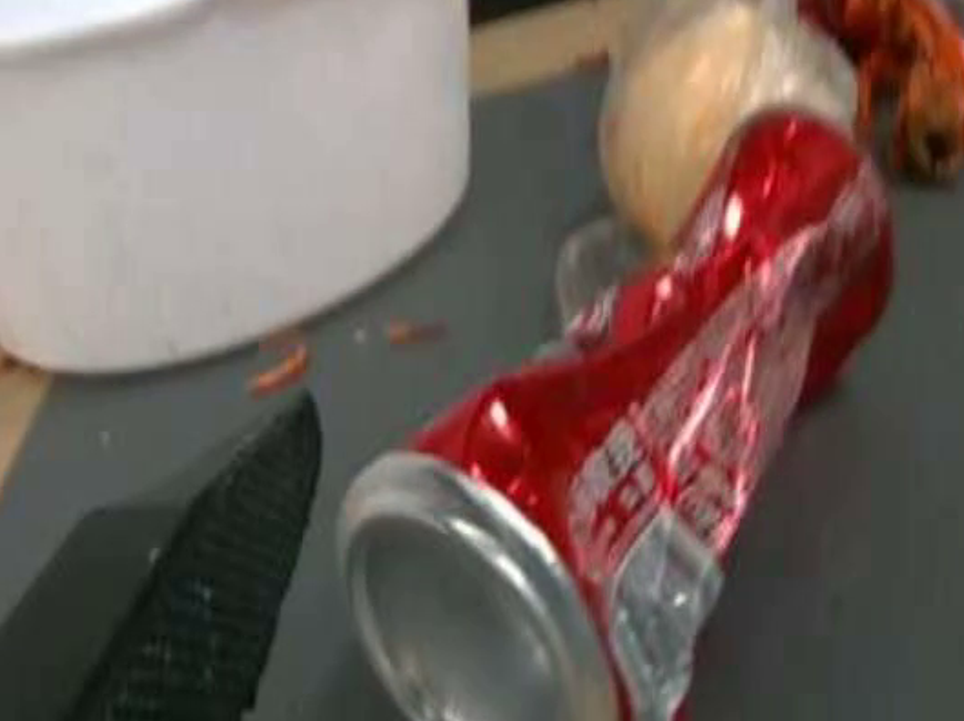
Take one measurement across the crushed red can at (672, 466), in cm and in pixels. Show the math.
True size ~ 13.5 cm
Edges: (402, 711), (892, 267)
Size in pixels = sqrt((892 - 402)**2 + (711 - 267)**2) = 661 px
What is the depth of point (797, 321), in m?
0.182
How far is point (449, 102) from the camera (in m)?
0.334
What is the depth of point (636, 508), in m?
0.148
